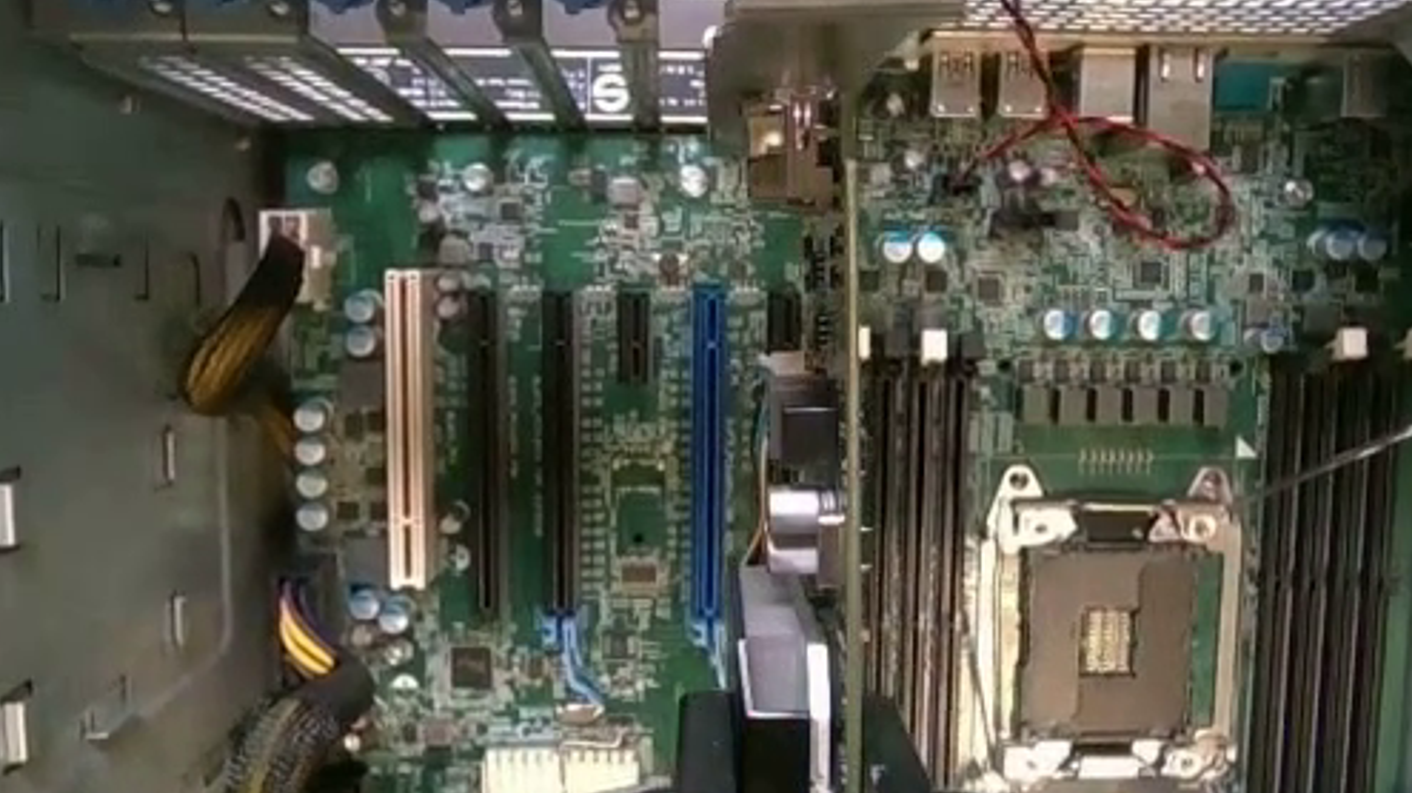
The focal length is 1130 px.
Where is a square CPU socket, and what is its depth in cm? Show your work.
Pixel: (1111, 611)
Endpoints: (1104, 739), (1117, 548)
Apparent size = √((1117 − 1104)² + (739 − 548)²) = 191 px
Physical size ≈ 5.6 cm
Depth = focal length × physical size / apparent size = 1130 × 5.6 / 191 = 33.1 cm
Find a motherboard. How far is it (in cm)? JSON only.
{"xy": [571, 346], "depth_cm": 30.0}
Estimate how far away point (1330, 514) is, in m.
0.320
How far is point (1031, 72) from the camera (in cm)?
29.1
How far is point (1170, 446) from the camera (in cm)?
31.7
